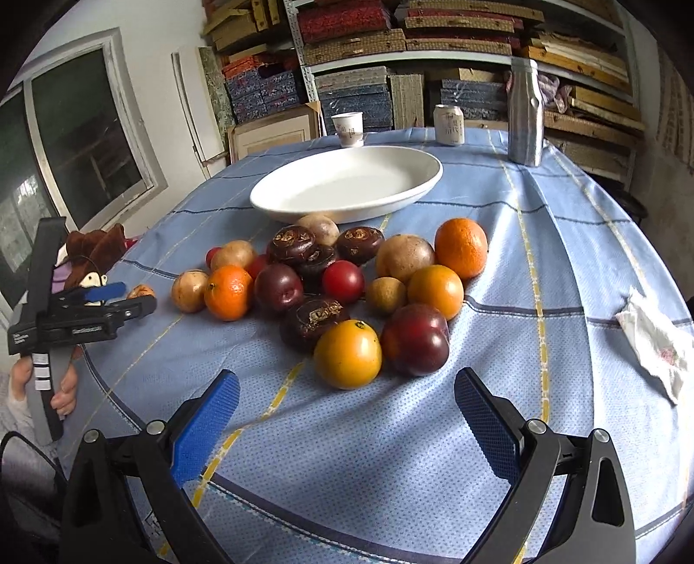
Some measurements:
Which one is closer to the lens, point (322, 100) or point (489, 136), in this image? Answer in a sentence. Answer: Of point (322, 100) and point (489, 136), the lower depth value goes to point (489, 136).
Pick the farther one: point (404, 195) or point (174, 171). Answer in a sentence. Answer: Between point (404, 195) and point (174, 171), the one lying at greater depth is point (174, 171).
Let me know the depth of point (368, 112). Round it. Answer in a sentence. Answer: Point (368, 112) has a depth from the camera of 120 cm.
